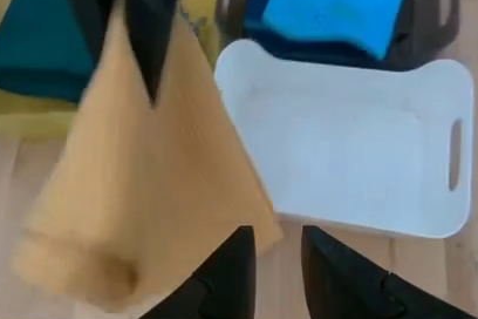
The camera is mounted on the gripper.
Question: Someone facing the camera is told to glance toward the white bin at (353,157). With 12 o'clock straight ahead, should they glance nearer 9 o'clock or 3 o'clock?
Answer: 9 o'clock

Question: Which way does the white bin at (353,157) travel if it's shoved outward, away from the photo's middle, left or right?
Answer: right

